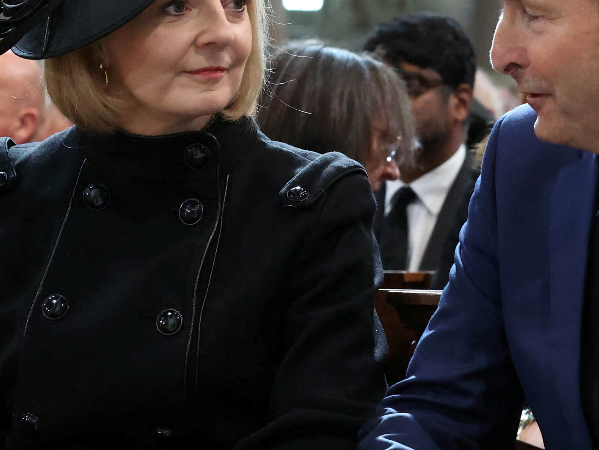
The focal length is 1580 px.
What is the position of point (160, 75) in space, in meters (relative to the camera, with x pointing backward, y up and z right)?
(-2.52, 0.24, -0.22)

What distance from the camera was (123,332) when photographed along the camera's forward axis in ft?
8.02

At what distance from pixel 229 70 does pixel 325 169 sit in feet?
0.74

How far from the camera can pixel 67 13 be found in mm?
2501

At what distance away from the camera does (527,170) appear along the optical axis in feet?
7.92

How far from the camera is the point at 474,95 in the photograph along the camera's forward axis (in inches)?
271

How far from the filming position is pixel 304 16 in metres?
20.2

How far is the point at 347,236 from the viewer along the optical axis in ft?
8.18

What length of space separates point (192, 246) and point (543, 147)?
57 centimetres

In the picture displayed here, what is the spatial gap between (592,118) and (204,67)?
2.14ft

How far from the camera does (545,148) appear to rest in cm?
242

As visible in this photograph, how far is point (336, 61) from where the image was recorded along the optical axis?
13.2 feet

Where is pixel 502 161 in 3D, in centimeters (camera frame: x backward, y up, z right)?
(-246, 10, 32)

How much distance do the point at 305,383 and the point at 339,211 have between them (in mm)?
286

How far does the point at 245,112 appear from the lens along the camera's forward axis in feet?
8.61

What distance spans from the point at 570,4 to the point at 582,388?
1.78 feet

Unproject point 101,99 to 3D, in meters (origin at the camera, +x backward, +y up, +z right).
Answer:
(-2.55, 0.20, -0.32)

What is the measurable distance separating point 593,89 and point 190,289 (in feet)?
2.28
